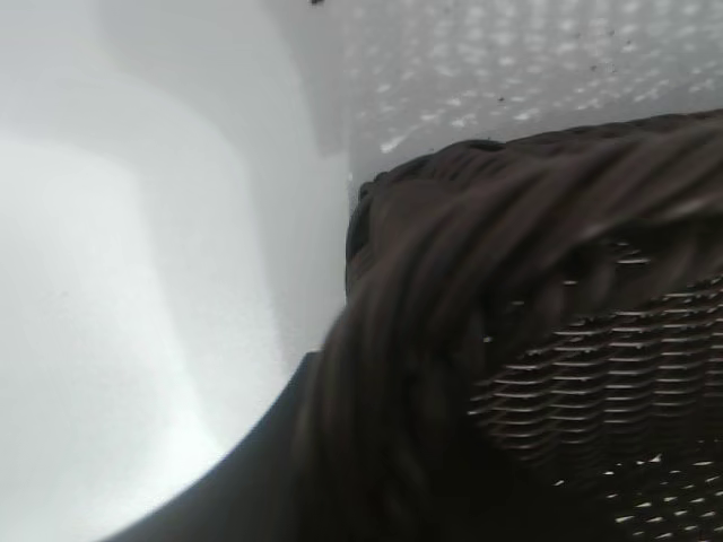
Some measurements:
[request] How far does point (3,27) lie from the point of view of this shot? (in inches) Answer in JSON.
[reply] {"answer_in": 5.1}
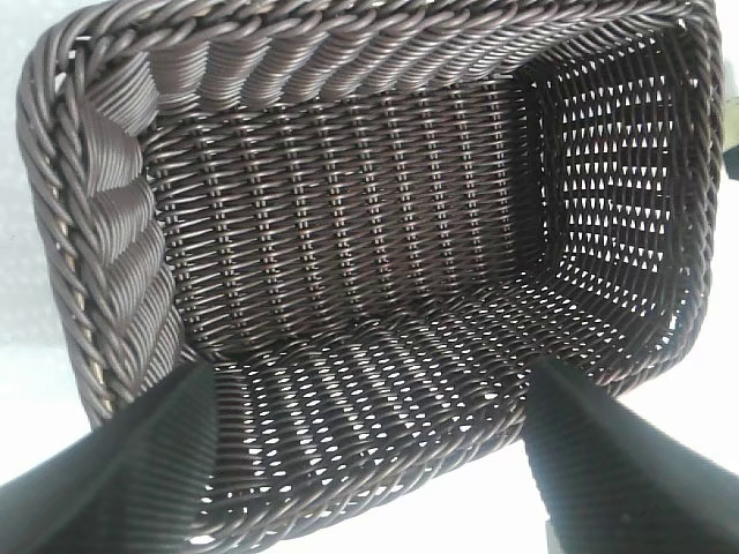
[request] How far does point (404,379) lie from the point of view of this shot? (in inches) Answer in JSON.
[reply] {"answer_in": 11.4}
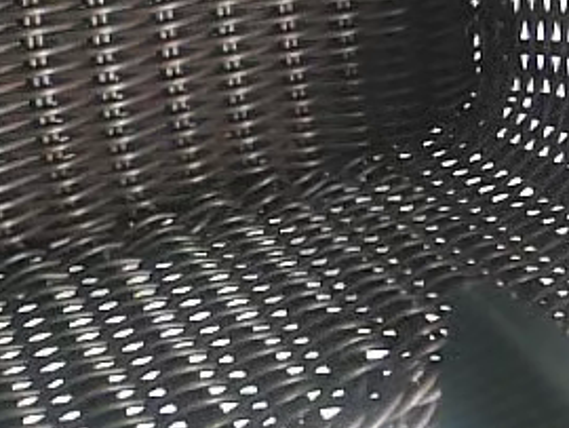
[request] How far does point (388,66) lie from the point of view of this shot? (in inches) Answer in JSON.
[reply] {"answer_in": 14.2}
